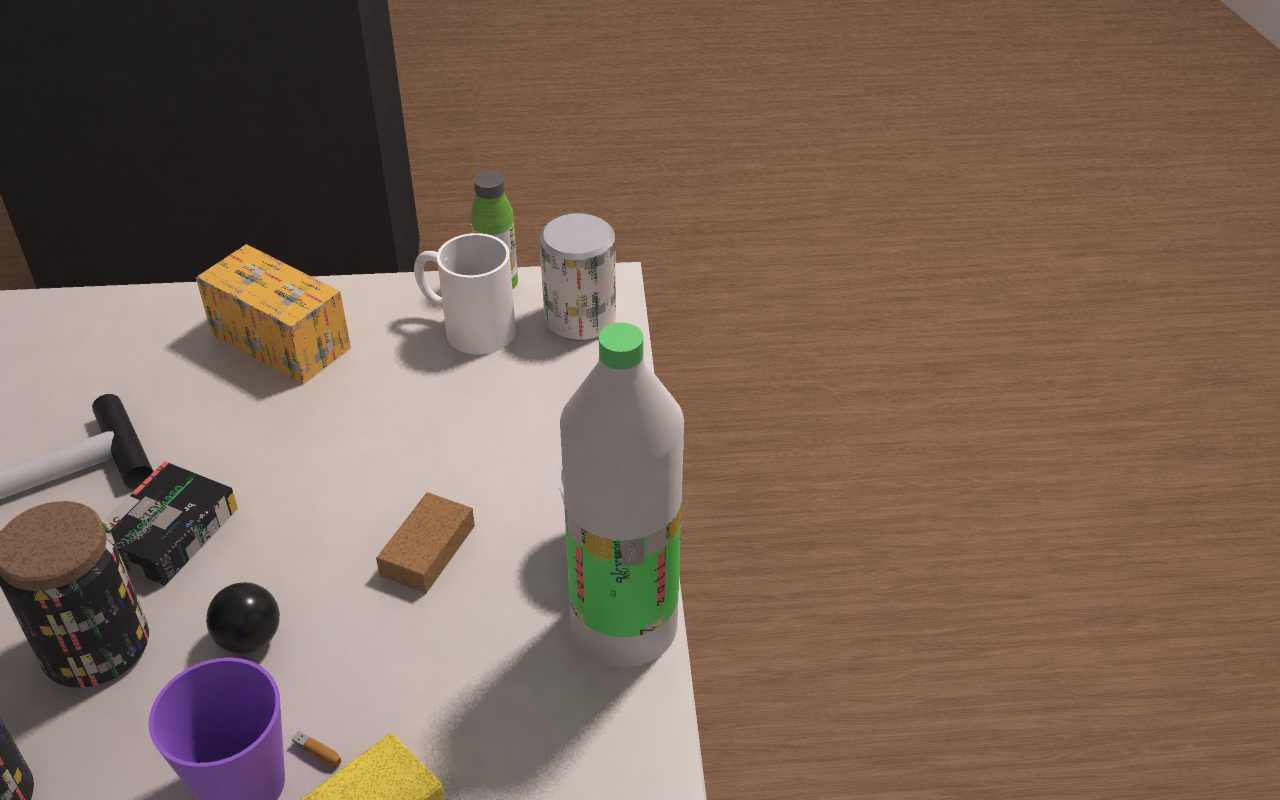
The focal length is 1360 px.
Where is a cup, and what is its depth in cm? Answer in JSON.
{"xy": [221, 728], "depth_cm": 101.4}
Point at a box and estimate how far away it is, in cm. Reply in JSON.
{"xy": [274, 313], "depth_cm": 129.8}
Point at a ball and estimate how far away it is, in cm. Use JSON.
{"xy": [242, 618], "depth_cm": 106.5}
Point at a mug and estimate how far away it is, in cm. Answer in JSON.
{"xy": [473, 297], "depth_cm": 131.7}
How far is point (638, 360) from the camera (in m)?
0.913
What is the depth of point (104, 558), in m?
1.021
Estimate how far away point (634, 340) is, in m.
0.908
